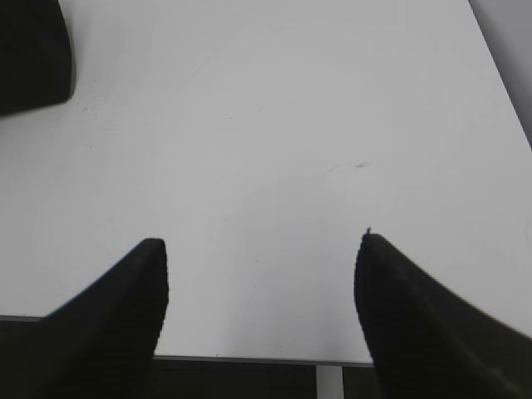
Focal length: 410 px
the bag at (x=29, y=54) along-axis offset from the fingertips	323 mm
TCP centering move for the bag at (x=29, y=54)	left 222 mm; up 23 mm
